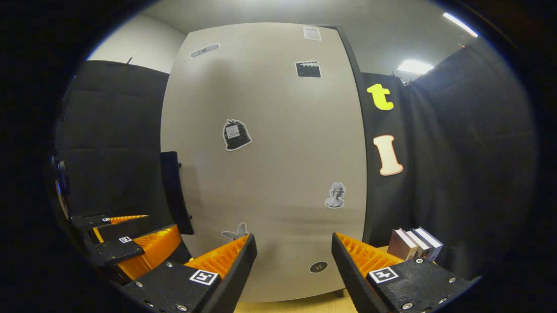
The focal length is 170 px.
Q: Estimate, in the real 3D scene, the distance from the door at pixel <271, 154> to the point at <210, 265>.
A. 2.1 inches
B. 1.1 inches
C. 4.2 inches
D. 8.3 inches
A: D. 8.3 inches
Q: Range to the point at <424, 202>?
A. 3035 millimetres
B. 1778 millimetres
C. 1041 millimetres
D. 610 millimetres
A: D. 610 millimetres
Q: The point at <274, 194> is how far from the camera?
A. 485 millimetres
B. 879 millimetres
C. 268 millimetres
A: C. 268 millimetres
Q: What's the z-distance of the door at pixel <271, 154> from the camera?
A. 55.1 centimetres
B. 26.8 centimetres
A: B. 26.8 centimetres
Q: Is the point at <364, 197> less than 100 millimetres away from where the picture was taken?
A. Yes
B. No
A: B. No
